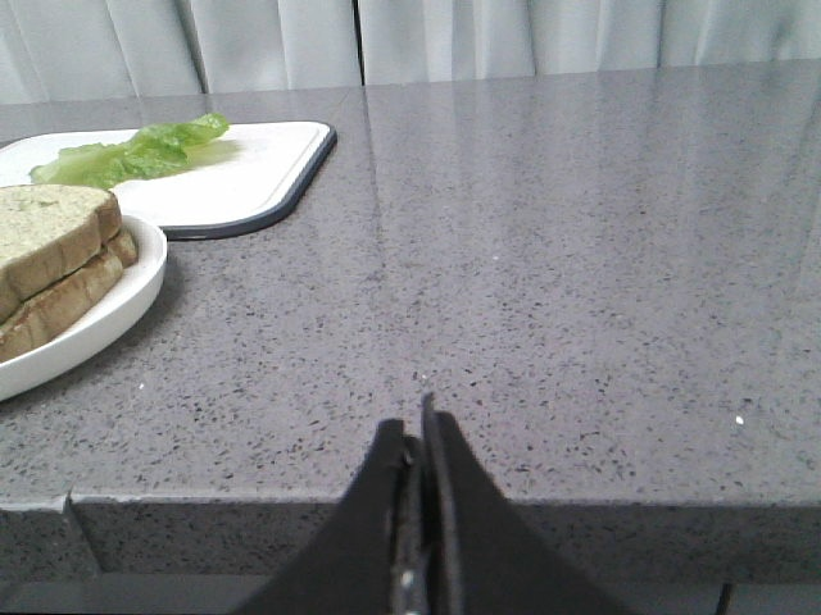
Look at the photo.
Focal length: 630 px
If this photo were flipped top-to-bottom, on which side of centre would the lettuce be: left or right?
Left.
Compared with panning right, does panning the camera left carry less or more chance of the lettuce blocking the middle of the view?
More.
